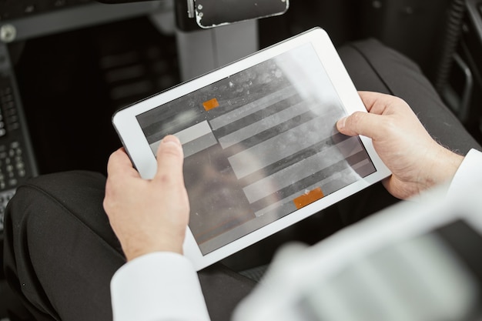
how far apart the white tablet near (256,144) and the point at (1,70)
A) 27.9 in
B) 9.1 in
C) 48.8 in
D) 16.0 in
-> D
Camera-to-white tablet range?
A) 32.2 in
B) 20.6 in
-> A
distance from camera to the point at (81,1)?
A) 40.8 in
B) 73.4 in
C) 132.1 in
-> A
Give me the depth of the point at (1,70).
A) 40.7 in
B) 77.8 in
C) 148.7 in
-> A
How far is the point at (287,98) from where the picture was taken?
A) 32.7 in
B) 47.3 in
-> A
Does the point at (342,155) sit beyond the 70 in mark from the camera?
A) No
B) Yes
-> A
